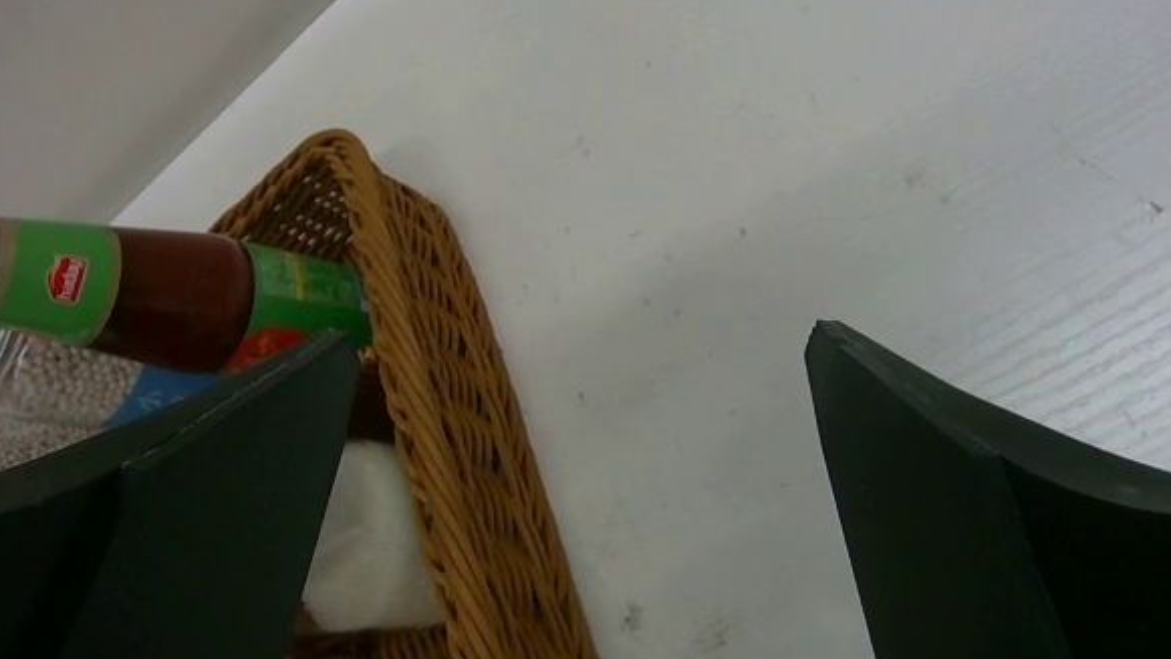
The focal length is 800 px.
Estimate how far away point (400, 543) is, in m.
0.25
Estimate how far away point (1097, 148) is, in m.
0.23
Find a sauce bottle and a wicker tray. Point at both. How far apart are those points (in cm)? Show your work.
Sauce bottle: at (184, 303), depth ≈ 27.3 cm
Wicker tray: at (510, 651), depth ≈ 22.8 cm
Offset across the image ≈ 15.4 cm
Depth offset = 27.3 − 22.8 = 4.5 cm
Total distance = √(offset across the image² + depth offset²) = √(15.4² + 4.5²) = 16.0 cm
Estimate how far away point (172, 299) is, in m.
0.27
